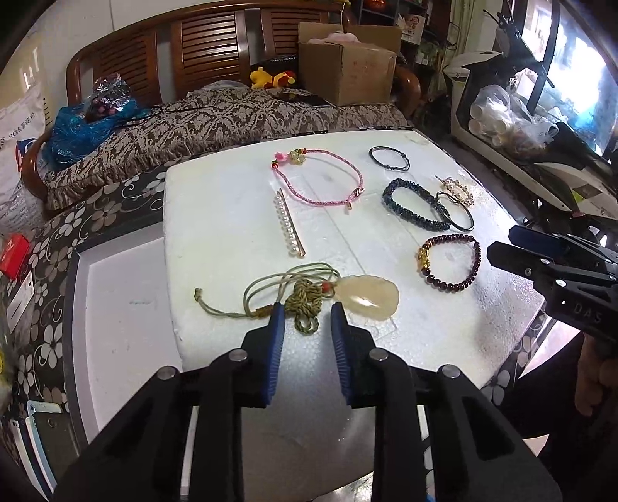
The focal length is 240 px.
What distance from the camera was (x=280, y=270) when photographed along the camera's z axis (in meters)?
0.147

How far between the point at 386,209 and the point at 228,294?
5.43 inches

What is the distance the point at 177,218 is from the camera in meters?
0.167

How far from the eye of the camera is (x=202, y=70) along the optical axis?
32.47 inches

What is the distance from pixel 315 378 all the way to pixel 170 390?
0.076 m

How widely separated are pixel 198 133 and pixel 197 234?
65.5 centimetres

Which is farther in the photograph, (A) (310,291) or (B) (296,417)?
(A) (310,291)

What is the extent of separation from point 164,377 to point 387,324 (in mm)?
118

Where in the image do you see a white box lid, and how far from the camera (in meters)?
(116, 309), 0.204 meters

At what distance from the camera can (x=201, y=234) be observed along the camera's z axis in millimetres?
160

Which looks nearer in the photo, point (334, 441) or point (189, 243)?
point (334, 441)

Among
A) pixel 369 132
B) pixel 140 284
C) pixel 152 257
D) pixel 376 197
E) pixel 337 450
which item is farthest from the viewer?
pixel 369 132

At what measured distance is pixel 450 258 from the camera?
162 mm

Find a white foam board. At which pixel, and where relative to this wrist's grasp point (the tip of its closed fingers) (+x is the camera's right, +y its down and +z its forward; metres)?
(232, 216), offset (-0.054, -0.063, 0.040)

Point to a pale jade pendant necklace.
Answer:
(369, 295)

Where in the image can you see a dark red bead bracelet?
(450, 263)

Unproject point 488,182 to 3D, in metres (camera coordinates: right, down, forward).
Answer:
(1.119, -0.438, 1.089)

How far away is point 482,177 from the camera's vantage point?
44.23 inches

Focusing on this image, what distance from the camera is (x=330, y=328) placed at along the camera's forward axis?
0.128 meters

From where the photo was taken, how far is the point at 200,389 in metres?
0.063

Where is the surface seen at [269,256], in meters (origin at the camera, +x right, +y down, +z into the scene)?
(-0.023, 0.001, 0.153)
